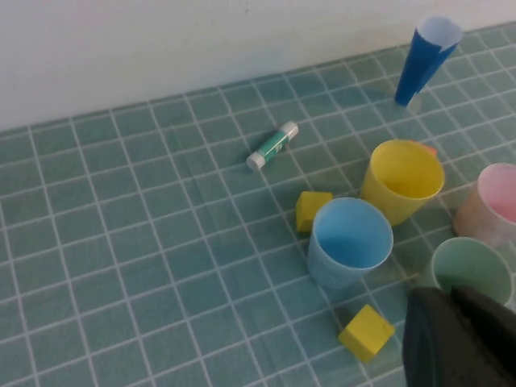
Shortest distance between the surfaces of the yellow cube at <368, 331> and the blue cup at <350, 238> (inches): 0.8
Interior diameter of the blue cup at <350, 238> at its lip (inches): 2.7
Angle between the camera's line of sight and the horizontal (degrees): 57
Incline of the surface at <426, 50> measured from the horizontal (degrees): 88
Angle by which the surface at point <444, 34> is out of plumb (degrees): 57
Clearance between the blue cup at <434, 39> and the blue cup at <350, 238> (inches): 9.2
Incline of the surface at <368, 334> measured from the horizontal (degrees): 2
